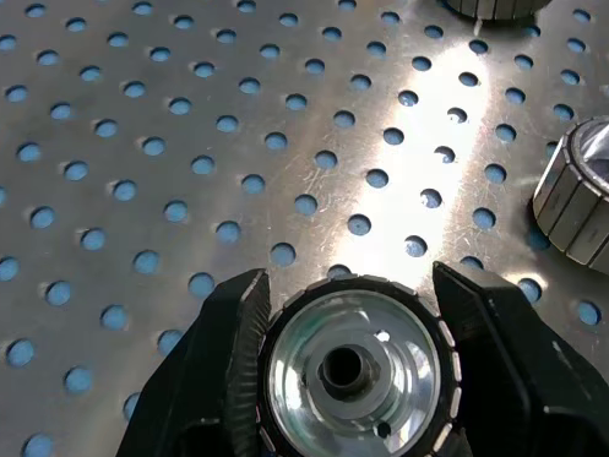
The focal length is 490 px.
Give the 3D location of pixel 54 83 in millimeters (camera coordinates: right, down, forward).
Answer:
(-83, -48, 159)

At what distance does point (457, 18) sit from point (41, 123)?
149 millimetres

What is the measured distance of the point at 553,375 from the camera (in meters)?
0.067

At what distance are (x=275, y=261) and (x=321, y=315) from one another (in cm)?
4.1

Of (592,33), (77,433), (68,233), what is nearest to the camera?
(77,433)

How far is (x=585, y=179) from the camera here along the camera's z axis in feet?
0.376

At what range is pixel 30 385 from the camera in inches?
4.55

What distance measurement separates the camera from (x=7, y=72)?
0.161 m

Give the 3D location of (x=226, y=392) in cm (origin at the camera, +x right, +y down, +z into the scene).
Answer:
(-1.1, 2.3, 6.8)

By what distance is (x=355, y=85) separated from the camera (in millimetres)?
160

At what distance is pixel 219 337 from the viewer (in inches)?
3.07

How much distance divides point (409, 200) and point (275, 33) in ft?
0.263

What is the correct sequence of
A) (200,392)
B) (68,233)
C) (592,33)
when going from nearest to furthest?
(200,392) < (68,233) < (592,33)

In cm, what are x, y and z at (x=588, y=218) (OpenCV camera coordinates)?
(7.0, -0.2, 11.7)

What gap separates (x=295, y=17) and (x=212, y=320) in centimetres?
13.3

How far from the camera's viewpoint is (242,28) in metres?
0.172

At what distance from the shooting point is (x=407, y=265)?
13.1 cm

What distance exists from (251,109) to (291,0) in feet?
0.180

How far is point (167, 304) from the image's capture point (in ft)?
0.410

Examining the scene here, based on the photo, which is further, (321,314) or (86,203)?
(86,203)

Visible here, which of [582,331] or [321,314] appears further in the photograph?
[582,331]

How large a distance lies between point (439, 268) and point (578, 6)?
139 millimetres

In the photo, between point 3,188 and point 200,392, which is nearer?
point 200,392
